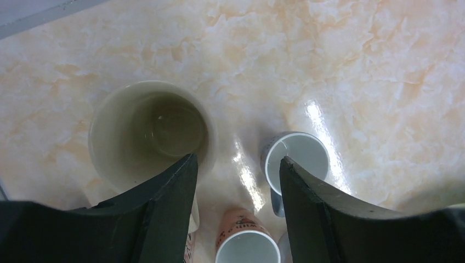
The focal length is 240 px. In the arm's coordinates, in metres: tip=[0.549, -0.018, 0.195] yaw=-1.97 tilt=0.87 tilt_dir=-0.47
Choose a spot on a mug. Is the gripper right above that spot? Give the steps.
Mug: at (246, 244)
Spot straight below the gripper: (225, 145)
Error right in the image ≈ 0.019 m
Error up in the image ≈ -0.096 m
Image right, in the arm's axes = (cos(yaw), sin(yaw)) = (cos(-1.97), sin(-1.97)) = (-0.389, -0.921)
Image up, in the arm's axes = (-sin(yaw), cos(yaw)) = (0.921, -0.389)
Move = error right × image right + error up × image up = 0.019 × (-0.389, -0.921) + (-0.096) × (0.921, -0.389) = (-0.096, 0.020) m
Target = tip + move = (0.549, -0.018) + (-0.096, 0.020) = (0.453, 0.002) m
Distance to move = √((-0.096)² + 0.020²) = 0.098 m
Lined up (within 0.02 m)? 0.098 ≥ 0.02, so no
